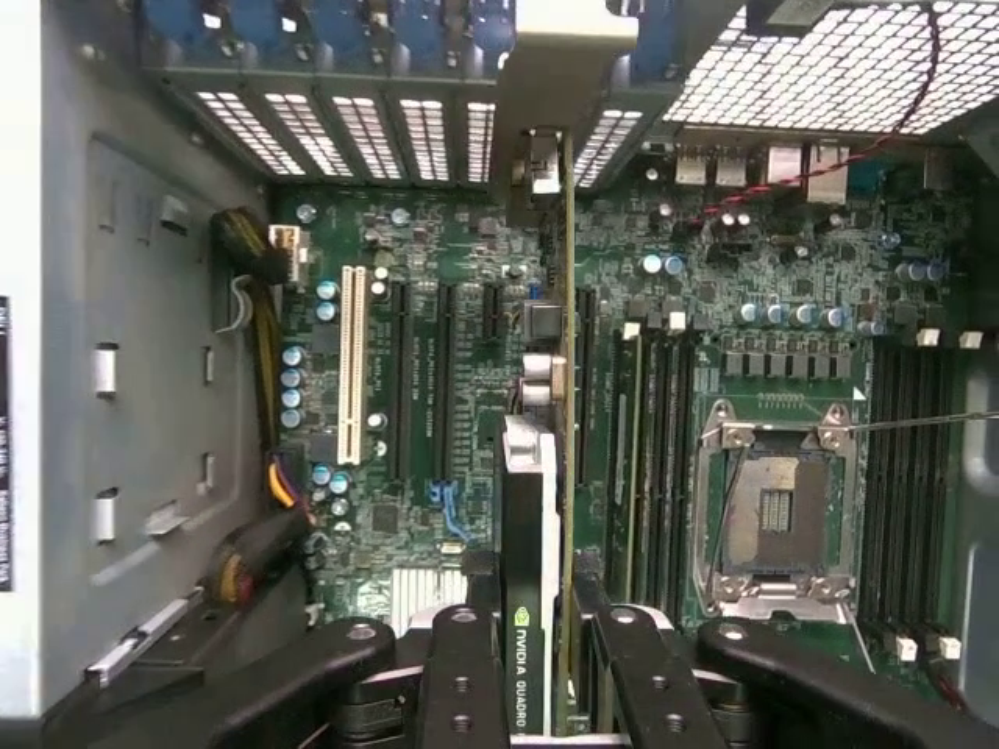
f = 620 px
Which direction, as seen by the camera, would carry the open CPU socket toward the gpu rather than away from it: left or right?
left
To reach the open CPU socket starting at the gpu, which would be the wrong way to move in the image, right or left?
left
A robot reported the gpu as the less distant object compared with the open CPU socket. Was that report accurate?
yes
